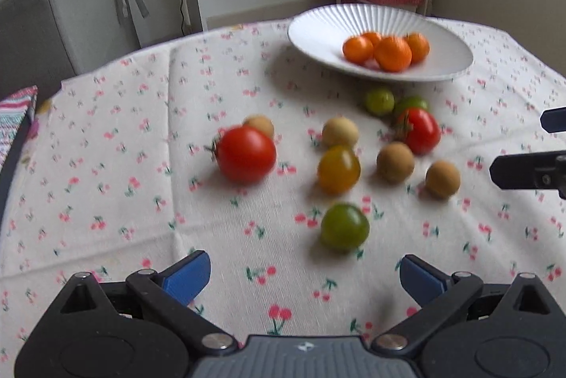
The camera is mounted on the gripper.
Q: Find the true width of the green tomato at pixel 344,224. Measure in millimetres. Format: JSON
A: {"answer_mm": 27}
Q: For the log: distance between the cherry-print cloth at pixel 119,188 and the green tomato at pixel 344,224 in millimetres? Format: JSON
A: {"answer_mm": 176}
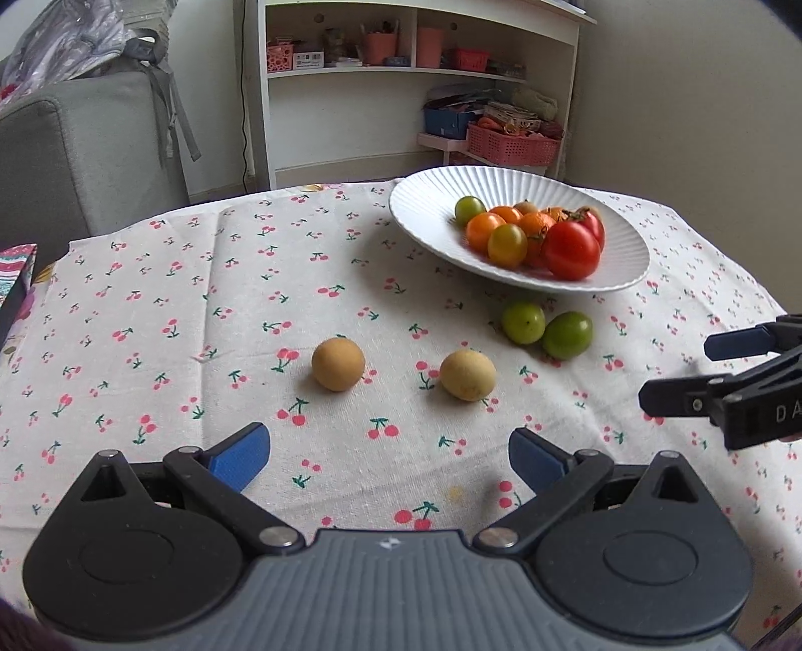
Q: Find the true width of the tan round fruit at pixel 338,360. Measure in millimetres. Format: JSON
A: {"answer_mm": 26}
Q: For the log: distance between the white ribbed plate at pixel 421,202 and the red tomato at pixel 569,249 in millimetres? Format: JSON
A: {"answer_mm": 128}
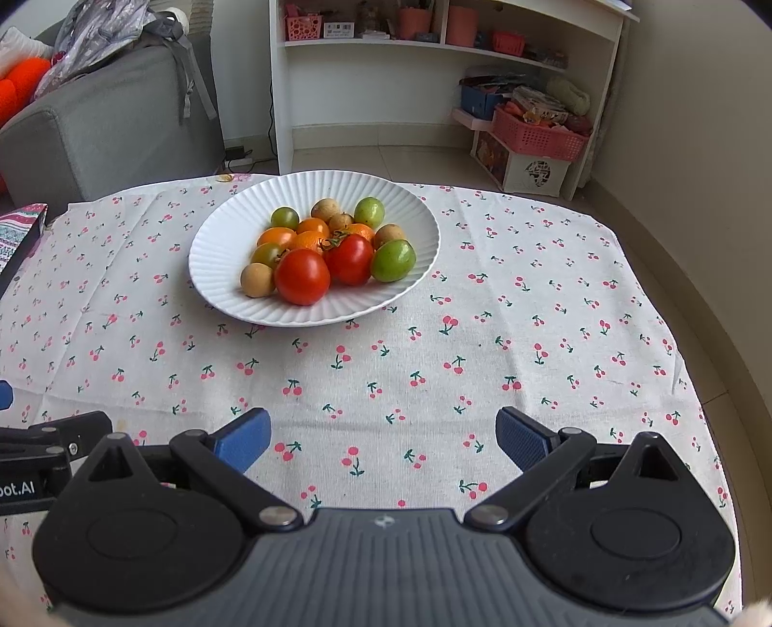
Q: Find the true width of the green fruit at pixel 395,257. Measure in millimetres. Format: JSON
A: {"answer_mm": 35}
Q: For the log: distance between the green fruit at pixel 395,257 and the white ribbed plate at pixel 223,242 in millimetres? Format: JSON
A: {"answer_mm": 158}
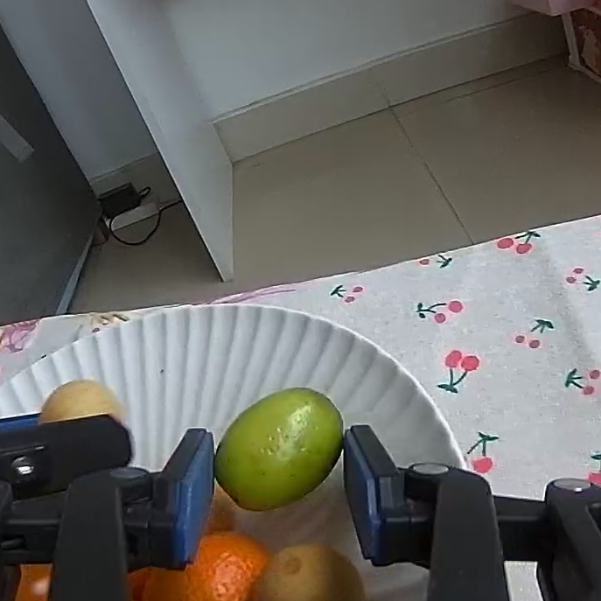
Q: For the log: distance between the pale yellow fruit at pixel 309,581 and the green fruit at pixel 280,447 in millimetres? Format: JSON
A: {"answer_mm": 30}
